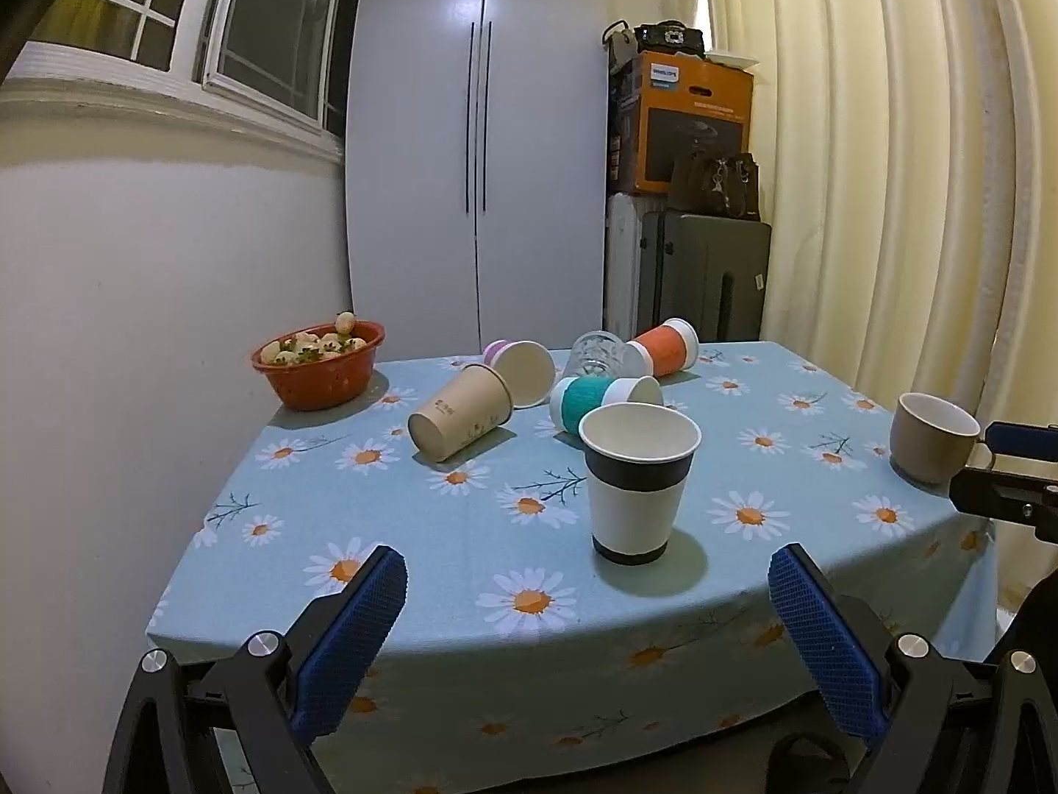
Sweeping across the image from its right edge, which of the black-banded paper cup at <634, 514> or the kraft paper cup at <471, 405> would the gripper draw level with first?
The black-banded paper cup.
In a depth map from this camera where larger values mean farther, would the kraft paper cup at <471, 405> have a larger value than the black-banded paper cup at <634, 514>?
Yes.
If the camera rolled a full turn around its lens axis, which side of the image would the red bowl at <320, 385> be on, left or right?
Left.
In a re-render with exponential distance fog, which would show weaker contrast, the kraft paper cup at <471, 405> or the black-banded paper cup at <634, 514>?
The kraft paper cup.
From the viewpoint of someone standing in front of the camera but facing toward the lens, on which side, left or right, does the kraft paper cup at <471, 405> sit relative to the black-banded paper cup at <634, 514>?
Right.
